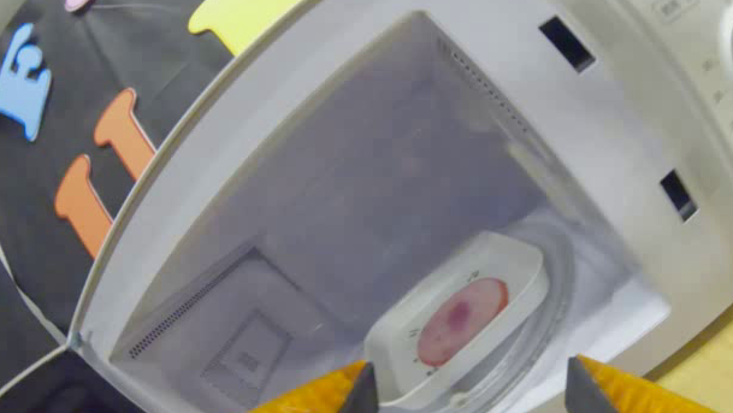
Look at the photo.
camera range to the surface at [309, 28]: 11.7 cm
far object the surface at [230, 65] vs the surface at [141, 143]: the surface at [141, 143]
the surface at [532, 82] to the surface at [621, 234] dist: 7.3 cm
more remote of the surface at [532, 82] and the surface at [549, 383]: the surface at [549, 383]
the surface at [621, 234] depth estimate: 12.2 cm
